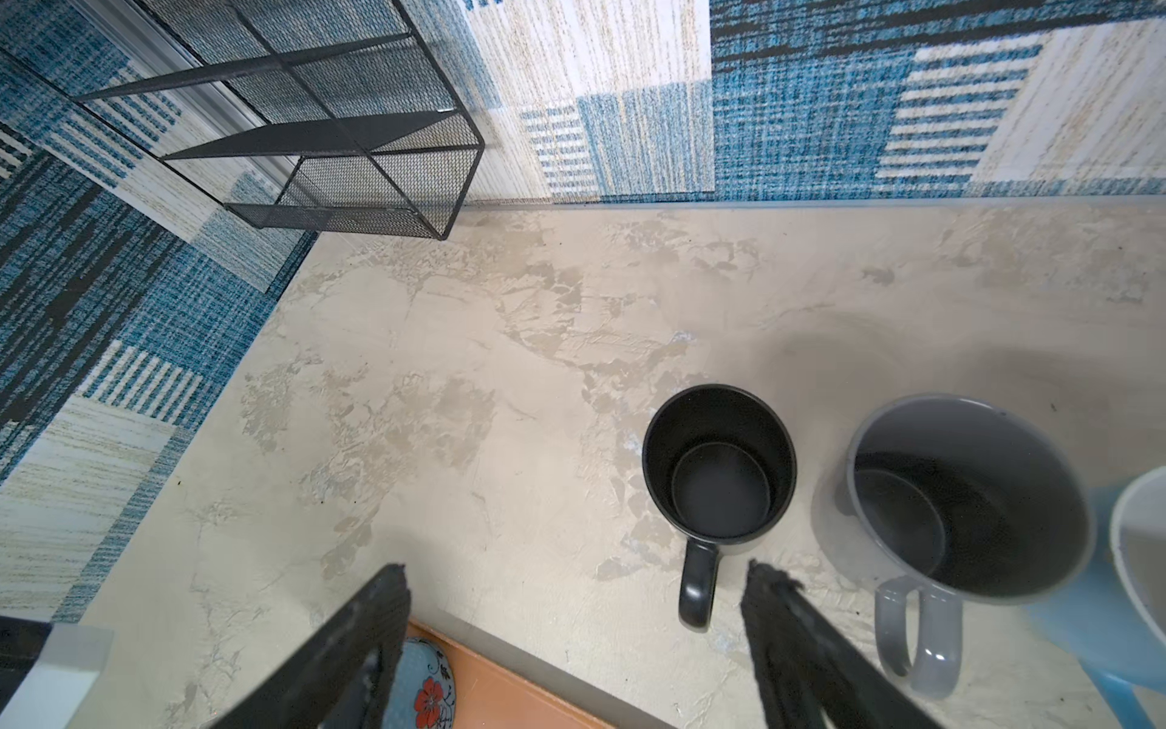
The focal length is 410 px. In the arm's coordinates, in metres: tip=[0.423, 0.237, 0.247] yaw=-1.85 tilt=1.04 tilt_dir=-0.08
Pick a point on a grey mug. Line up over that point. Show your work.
Grey mug: pixel (953, 512)
Going straight down, the gripper lands at: (679, 612)
Offset right in the picture ≈ 0.170 m
Offset up in the picture ≈ 0.046 m
Picture right, in the arm's axes = (cos(yaw), sin(yaw)) = (cos(-1.85), sin(-1.85)) = (-0.276, -0.961)
Picture up, in the arm's axes = (-sin(yaw), cos(yaw)) = (0.961, -0.276)
Move = offset right * picture right + offset up * picture up = 0.170 * (-0.276, -0.961) + 0.046 * (0.961, -0.276) = (-0.003, -0.176) m
New position = tip + move = (0.423, 0.237) + (-0.003, -0.176) = (0.420, 0.061) m
Distance to move = sqrt((-0.003)^2 + (-0.176)^2) = 0.176 m
Lined up before moving (within 0.02 m)? 0.176 >= 0.02, so no
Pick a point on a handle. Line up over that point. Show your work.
Handle: pixel (702, 555)
Going straight down, the gripper lands at: (679, 612)
Offset right in the picture ≈ 0.025 m
Offset up in the picture ≈ 0.023 m
Picture right, in the arm's axes = (cos(yaw), sin(yaw)) = (cos(-1.85), sin(-1.85)) = (-0.276, -0.961)
Picture up, in the arm's axes = (-sin(yaw), cos(yaw)) = (0.961, -0.276)
Move = offset right * picture right + offset up * picture up = 0.025 * (-0.276, -0.961) + 0.023 * (0.961, -0.276) = (0.015, -0.030) m
New position = tip + move = (0.423, 0.237) + (0.015, -0.030) = (0.438, 0.207) m
Distance to move = sqrt(0.015^2 + (-0.030)^2) = 0.034 m
Lined up before moving (within 0.02 m)? 0.034 >= 0.02, so no
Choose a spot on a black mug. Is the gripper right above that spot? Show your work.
Black mug: pixel (718, 449)
Going straight down, the gripper lands at: (679, 612)
Offset right in the picture ≈ 0.045 m
Offset up in the picture ≈ 0.101 m
Picture right, in the arm's axes = (cos(yaw), sin(yaw)) = (cos(-1.85), sin(-1.85)) = (-0.276, -0.961)
Picture up, in the arm's axes = (-sin(yaw), cos(yaw)) = (0.961, -0.276)
Move = offset right * picture right + offset up * picture up = 0.045 * (-0.276, -0.961) + 0.101 * (0.961, -0.276) = (0.085, -0.071) m
New position = tip + move = (0.423, 0.237) + (0.085, -0.071) = (0.508, 0.166) m
Distance to move = sqrt(0.085^2 + (-0.071)^2) = 0.111 m
Lined up (within 0.02 m)? 0.111 >= 0.02, so no
